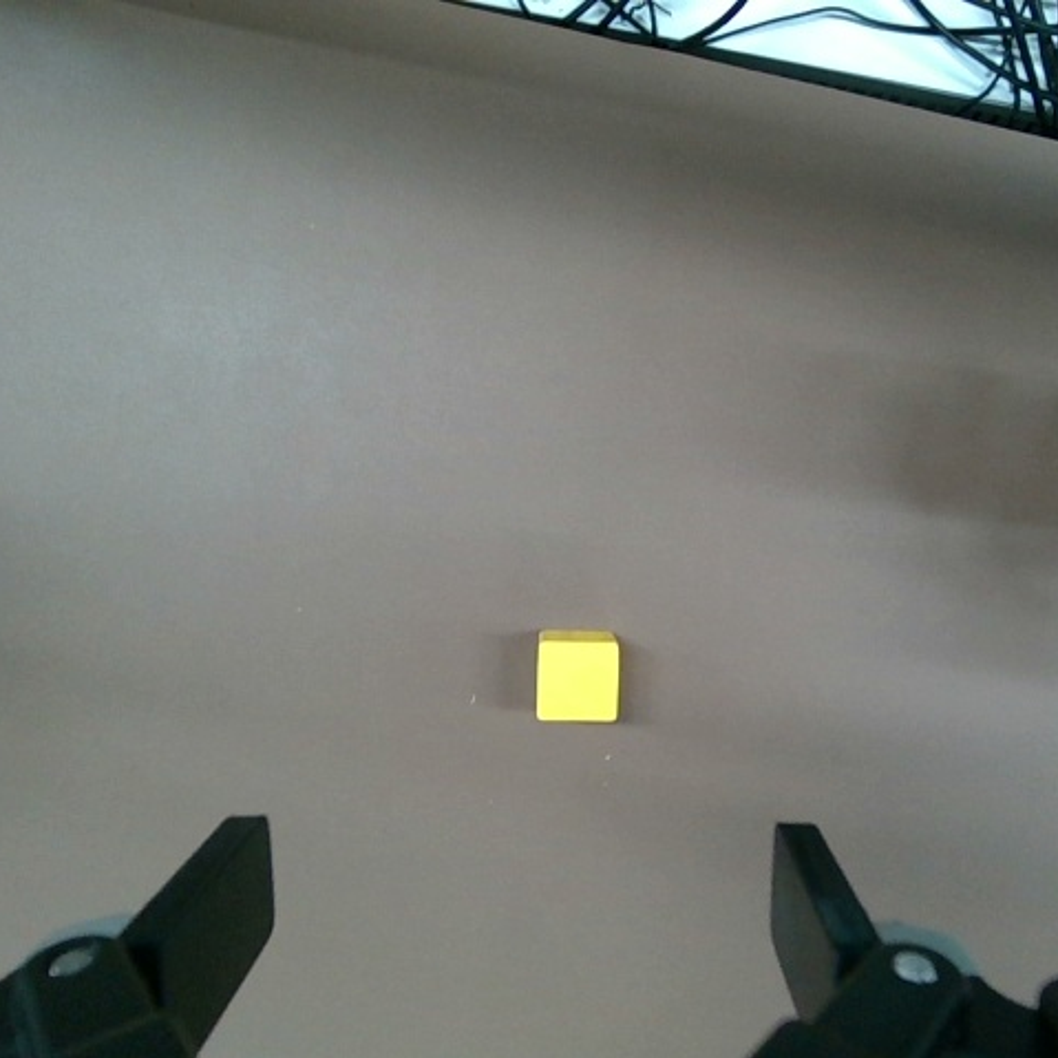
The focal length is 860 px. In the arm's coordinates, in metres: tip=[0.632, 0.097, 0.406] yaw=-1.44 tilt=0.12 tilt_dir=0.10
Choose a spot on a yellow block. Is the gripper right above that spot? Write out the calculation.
Yellow block: pixel (577, 661)
Going straight down, the gripper lands at: (563, 624)
Gap right in the picture ≈ 0.010 m
Gap up in the picture ≈ -0.017 m
Picture right, in the arm's axes = (cos(yaw), sin(yaw)) = (cos(-1.44), sin(-1.44)) = (0.130, -0.991)
Picture up, in the arm's axes = (-sin(yaw), cos(yaw)) = (0.991, 0.130)
Move = gap right · picture right + gap up · picture up = 0.010 · (0.130, -0.991) + (-0.017) · (0.991, 0.130) = (-0.016, -0.012) m
Goal = tip + move = (0.632, 0.097) + (-0.016, -0.012) = (0.616, 0.085) m
Length of the move = √((-0.016)² + (-0.012)²) = 0.02000 m
Lined up (within 0.02 m)? 0.02000 ≥ 0.02, so no
